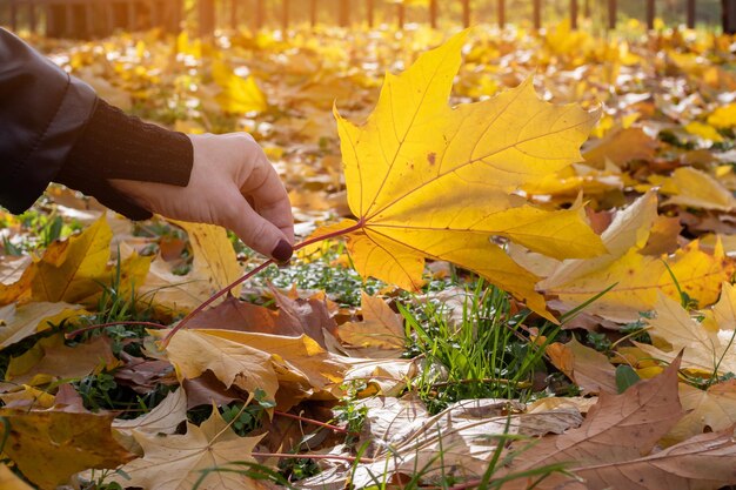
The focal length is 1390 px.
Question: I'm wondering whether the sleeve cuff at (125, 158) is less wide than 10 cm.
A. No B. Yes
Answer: B

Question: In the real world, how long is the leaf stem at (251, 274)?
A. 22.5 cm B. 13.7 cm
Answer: B

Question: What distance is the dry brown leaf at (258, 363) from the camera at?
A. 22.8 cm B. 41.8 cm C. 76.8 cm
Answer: C

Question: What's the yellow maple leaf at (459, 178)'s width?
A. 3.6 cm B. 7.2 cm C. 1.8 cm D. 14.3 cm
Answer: D

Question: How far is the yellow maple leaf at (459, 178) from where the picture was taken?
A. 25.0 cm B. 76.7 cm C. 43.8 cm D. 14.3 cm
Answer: B

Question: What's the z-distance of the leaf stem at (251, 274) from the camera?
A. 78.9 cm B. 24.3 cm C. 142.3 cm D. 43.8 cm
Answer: A

